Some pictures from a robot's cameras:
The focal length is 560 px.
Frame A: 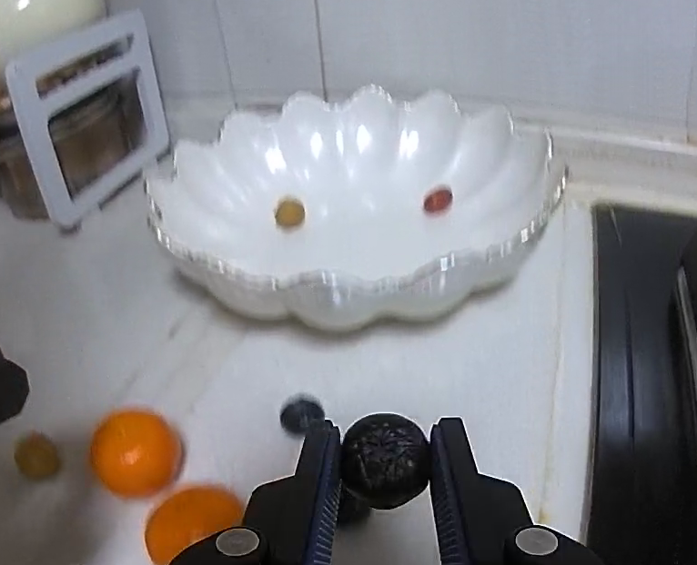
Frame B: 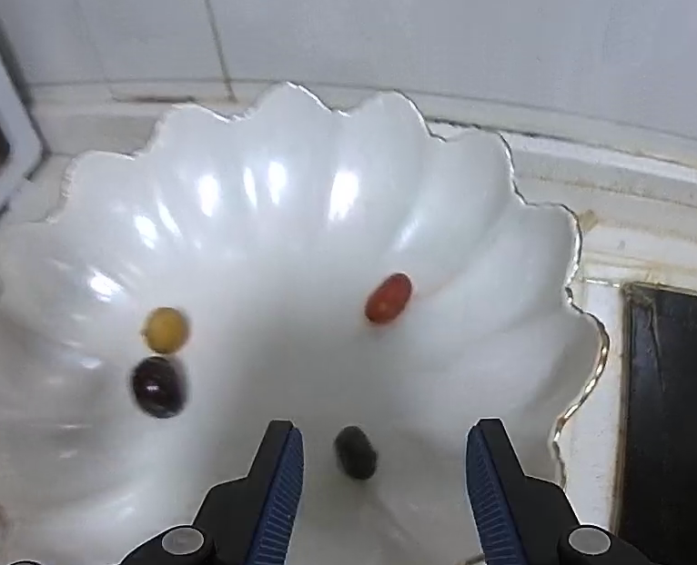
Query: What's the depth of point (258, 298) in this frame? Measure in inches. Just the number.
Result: 11.6
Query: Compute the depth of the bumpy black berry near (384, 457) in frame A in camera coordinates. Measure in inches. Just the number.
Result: 4.6
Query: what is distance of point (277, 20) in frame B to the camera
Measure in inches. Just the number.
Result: 11.7
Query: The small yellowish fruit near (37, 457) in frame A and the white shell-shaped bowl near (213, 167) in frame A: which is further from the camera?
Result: white shell-shaped bowl
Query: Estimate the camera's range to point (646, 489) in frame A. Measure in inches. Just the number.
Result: 8.6
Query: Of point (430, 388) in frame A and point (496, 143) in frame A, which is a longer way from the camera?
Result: point (496, 143) in frame A
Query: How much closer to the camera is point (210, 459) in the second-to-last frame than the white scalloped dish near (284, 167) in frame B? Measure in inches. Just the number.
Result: 1.7
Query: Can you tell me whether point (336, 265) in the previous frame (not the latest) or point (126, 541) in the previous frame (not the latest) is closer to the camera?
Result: point (126, 541) in the previous frame (not the latest)
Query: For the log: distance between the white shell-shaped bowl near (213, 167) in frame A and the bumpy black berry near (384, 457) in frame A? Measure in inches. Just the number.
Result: 14.0
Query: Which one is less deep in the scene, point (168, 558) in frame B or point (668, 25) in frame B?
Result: point (168, 558) in frame B
